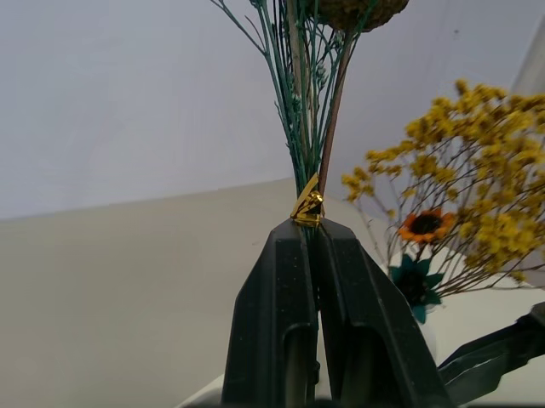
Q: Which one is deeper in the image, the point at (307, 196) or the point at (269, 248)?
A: The point at (307, 196)
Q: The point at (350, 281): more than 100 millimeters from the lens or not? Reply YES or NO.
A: NO
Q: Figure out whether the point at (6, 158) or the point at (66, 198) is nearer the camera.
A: The point at (6, 158)
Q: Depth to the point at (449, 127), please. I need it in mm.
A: 200 millimeters
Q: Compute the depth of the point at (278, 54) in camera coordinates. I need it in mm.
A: 96 millimeters
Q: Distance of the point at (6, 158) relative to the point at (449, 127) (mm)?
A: 511 millimeters
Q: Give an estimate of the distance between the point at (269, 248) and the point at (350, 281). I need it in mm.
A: 19 millimeters
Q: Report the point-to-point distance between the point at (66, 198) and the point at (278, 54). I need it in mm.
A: 522 millimeters
